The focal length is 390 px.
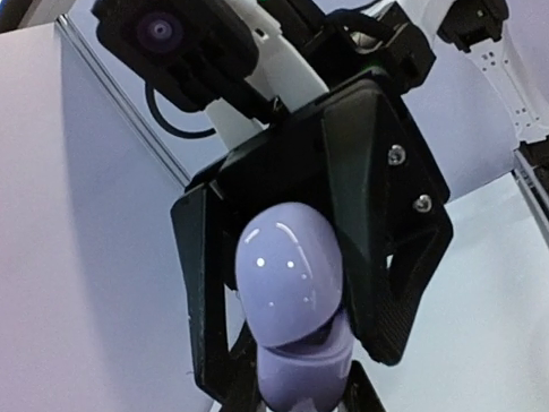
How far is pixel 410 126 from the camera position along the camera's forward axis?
0.137 meters

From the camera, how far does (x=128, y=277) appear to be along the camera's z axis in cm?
76.2

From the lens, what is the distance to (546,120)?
0.450m

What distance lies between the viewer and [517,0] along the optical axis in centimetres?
57.6

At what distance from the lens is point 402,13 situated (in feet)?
0.852

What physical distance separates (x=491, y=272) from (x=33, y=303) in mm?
771

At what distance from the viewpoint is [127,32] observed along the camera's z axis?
0.346 feet

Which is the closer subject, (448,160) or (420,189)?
(420,189)

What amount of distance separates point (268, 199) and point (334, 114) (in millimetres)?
44

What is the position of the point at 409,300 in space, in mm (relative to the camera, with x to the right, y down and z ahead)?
(36, 26, 97)

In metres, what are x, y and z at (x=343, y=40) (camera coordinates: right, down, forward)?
(0.042, -0.102, 0.220)

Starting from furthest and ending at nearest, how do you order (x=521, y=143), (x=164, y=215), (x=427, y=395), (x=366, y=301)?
(x=164, y=215) > (x=521, y=143) > (x=427, y=395) > (x=366, y=301)

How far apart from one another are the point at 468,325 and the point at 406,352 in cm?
10.5

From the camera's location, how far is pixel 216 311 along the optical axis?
0.111 m

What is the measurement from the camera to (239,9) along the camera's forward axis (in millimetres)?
126

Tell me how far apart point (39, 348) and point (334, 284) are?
66.0 cm

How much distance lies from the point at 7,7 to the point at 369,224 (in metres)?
3.607

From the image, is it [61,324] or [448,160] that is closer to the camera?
[61,324]

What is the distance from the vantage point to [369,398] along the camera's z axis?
7.5 centimetres

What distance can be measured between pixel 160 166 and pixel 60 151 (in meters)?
0.288

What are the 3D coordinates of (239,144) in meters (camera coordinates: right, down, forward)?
(-0.015, -0.026, 0.161)

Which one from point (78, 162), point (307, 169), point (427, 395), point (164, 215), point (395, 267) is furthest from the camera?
point (164, 215)

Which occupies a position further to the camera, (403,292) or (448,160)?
(448,160)
